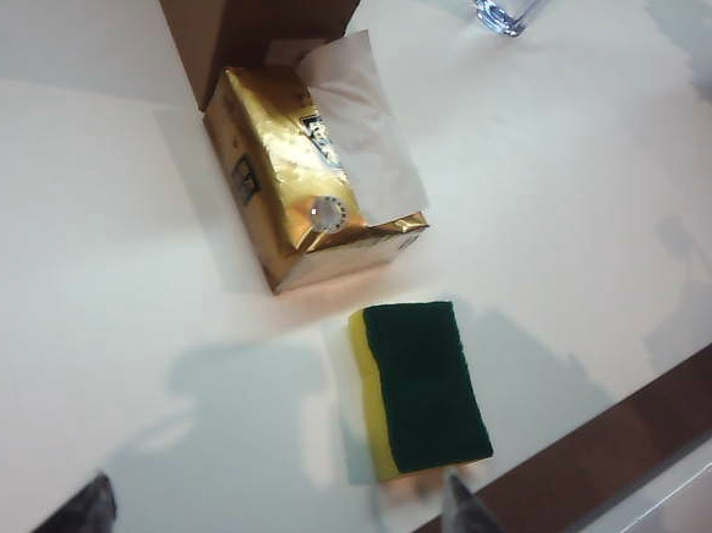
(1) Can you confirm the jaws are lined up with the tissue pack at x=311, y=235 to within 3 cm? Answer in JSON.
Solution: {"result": false}
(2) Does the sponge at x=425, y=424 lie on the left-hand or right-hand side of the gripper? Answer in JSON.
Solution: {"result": "right"}
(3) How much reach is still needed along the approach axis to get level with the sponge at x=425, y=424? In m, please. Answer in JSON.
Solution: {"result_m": 0.18}
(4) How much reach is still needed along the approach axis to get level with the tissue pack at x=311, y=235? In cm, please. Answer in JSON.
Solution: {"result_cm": 23}
